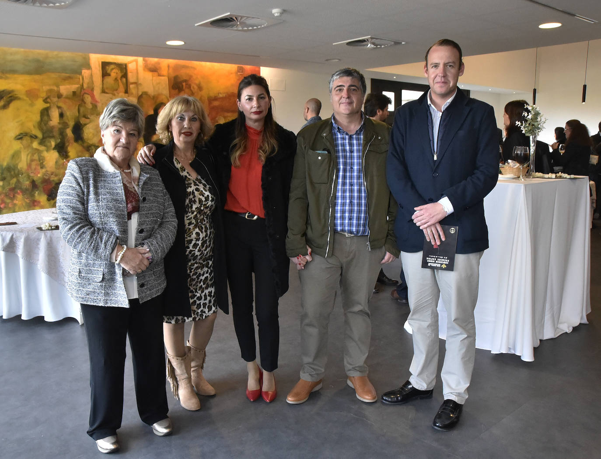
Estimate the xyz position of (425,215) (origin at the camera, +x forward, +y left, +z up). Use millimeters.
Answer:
(2434, -627, 72)

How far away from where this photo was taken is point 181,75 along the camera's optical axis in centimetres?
815

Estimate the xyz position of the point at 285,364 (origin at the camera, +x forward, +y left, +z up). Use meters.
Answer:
(3.40, 0.11, -0.94)

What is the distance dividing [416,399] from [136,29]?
466 cm

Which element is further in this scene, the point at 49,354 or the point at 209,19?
the point at 209,19

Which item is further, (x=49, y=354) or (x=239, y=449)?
(x=49, y=354)

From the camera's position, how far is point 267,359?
2.86 meters

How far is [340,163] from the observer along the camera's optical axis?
265 centimetres

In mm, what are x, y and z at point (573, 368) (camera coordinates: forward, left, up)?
(3268, -1831, -937)

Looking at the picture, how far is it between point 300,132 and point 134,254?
1.12 m

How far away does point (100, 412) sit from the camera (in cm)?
236

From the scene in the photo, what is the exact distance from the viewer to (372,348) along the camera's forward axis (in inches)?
143

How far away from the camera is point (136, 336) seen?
7.91 ft

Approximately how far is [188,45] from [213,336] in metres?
4.13

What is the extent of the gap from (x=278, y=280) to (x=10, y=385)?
1.91 meters

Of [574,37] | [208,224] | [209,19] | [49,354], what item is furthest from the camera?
[574,37]

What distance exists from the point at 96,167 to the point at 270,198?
88 centimetres

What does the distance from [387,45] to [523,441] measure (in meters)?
5.20

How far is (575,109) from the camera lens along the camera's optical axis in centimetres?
1459

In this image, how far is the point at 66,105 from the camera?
23.4 feet

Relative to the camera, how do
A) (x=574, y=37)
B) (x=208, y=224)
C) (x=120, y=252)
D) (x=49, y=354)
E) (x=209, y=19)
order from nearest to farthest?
(x=120, y=252), (x=208, y=224), (x=49, y=354), (x=209, y=19), (x=574, y=37)

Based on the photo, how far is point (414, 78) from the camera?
36.6ft

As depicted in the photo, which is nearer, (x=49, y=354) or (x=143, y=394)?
(x=143, y=394)
